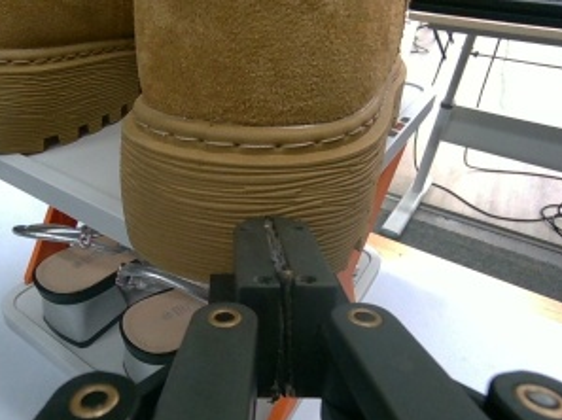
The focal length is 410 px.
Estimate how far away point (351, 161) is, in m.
0.12
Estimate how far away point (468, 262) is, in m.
1.41
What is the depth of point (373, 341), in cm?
6.3
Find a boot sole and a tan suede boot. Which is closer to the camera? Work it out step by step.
Boot sole: pixel (6, 101), depth ≈ 18.2 cm
Tan suede boot: pixel (258, 120), depth ≈ 12.4 cm
Compare the depths: 12.4 < 18.2
Answer: tan suede boot
